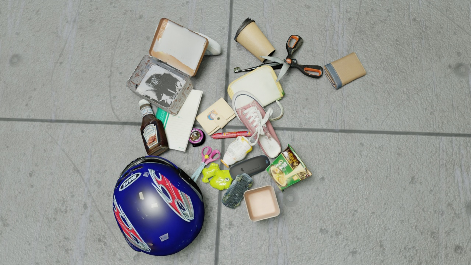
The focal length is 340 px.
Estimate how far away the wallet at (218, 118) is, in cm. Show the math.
Endpoints: (202, 127), (230, 106)
Actual span ≈ 11.6 cm
Apparent span = √((230 - 202)² + (127 - 106)²) = 35 px
Depth = focal length · actual span / apparent span = 340 · 11.6 / 35 = 112.7 cm
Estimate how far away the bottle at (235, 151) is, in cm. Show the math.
Endpoints: (223, 164), (247, 139)
Actual span ≈ 10.9 cm
Apparent span = √((247 - 223)² + (164 - 139)²) = 35 px
Depth = focal length · actual span / apparent span = 340 · 10.9 / 35 = 105.9 cm
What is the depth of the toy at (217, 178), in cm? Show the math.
Endpoints: (203, 169), (231, 184)
Actual span ≈ 10.1 cm
Apparent span = √((231 - 203)² + (184 - 169)²) = 32 px
Depth = focal length · actual span / apparent span = 340 · 10.1 / 32 = 107.3 cm
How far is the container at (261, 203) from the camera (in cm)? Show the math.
Endpoints: (257, 187), (266, 219)
Actual span ≈ 9.7 cm
Apparent span = √((266 - 257)² + (219 - 187)²) = 33 px
Depth = focal length · actual span / apparent span = 340 · 9.7 / 33 = 99.9 cm
